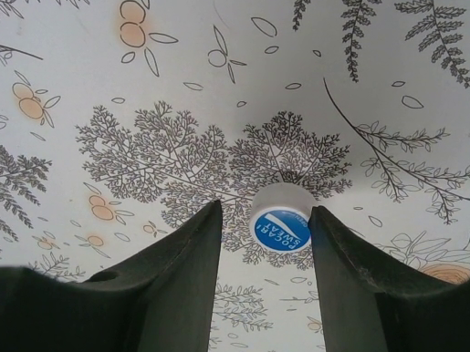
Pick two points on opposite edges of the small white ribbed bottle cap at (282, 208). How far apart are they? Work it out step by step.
Actual size ≈ 3.0 cm
Edges: (277, 252), (286, 183)
Size in the image = √((286 - 277)² + (252 - 183)²) = 70 px
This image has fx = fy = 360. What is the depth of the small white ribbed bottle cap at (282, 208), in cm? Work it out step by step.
Distance from the camera = focal length × actual size / size in the image = 360 × 3.0 / 70 = 15.4 cm
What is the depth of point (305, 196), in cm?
15.5
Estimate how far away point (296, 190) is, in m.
0.155
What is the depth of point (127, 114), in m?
0.148
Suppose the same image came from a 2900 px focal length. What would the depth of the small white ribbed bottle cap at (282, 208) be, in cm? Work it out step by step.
Distance from the camera = focal length × actual size / size in the image = 2900 × 3.0 / 70 = 124.3 cm
